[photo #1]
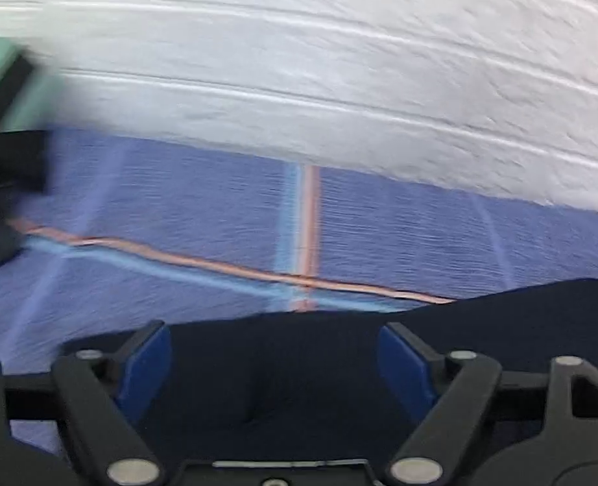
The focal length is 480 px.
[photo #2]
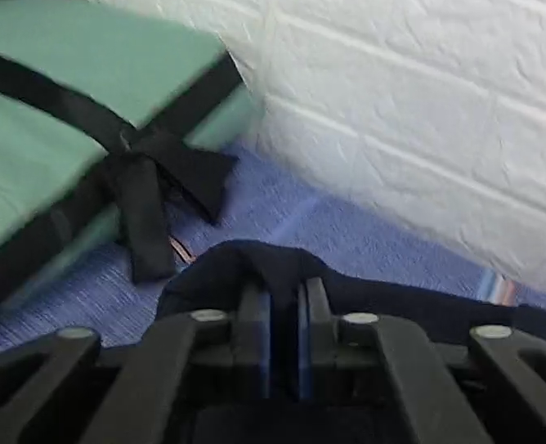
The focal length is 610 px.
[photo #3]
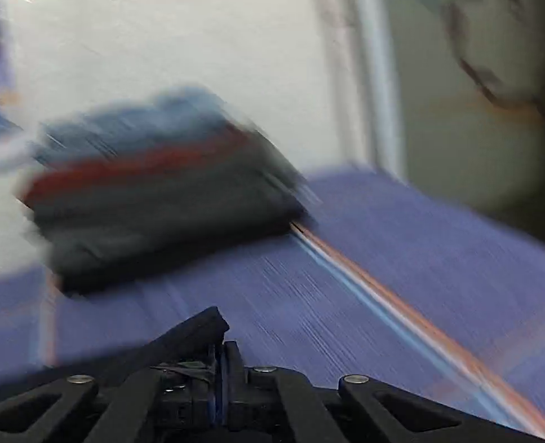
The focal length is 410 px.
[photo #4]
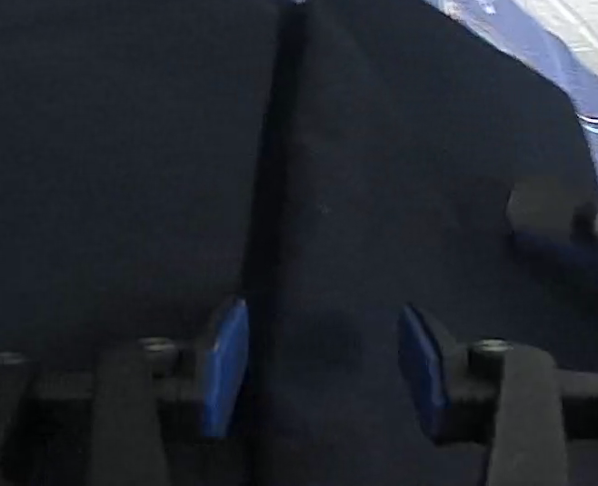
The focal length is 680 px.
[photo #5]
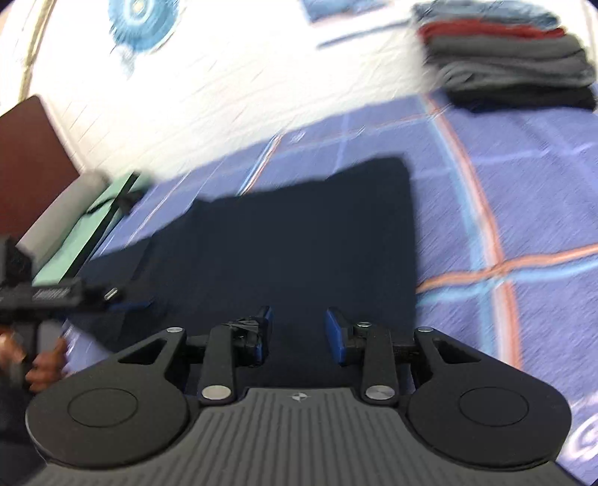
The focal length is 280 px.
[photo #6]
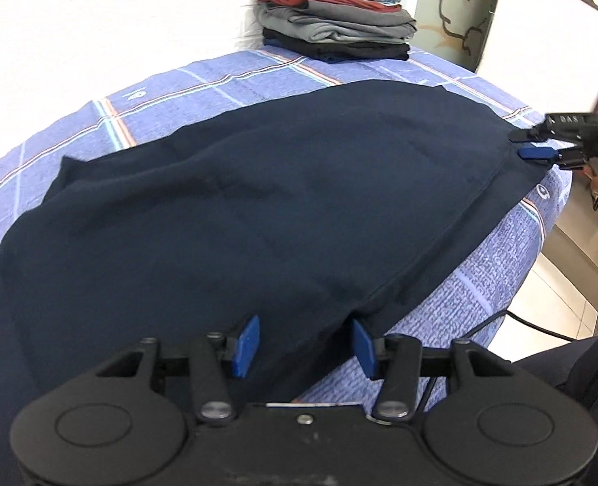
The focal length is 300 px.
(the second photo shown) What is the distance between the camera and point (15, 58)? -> 42.6 cm.
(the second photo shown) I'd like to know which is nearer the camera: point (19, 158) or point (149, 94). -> Point (19, 158).
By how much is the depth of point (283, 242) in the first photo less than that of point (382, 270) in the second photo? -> 7.8 cm.
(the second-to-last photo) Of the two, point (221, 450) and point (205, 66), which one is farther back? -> Point (205, 66).
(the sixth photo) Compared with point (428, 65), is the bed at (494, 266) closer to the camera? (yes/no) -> Yes.
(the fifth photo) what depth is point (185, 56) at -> 51.5 cm.
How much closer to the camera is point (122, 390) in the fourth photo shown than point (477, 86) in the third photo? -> 65.6 cm.
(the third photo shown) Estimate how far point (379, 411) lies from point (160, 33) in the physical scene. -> 58.7 cm.
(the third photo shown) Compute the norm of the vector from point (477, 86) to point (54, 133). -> 75.6 cm.
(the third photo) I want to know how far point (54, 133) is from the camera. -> 40.2 cm.
